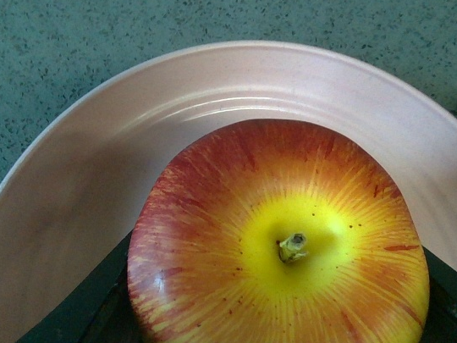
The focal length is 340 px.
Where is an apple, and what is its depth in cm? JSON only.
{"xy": [276, 244], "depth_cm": 7.1}
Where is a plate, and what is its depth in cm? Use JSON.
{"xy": [69, 200], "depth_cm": 12.9}
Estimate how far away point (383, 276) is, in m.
0.066
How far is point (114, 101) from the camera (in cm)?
13.8
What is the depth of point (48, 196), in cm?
12.4
